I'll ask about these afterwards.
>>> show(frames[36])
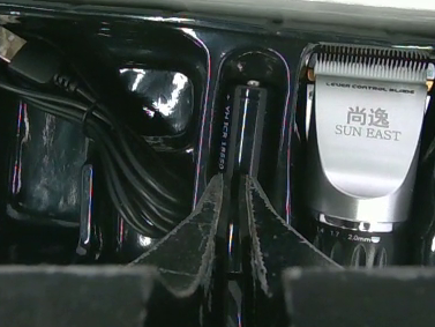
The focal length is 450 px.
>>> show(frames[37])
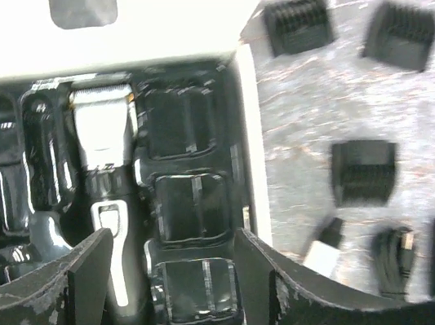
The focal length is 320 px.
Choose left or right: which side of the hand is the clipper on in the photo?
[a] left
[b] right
a
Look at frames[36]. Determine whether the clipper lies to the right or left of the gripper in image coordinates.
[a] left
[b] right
b
